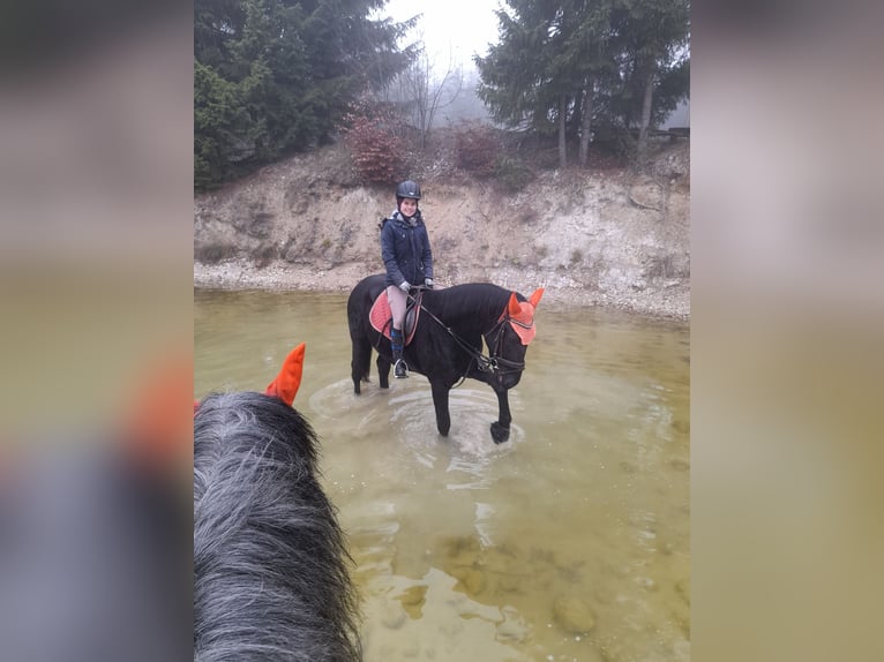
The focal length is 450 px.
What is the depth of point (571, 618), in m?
2.098
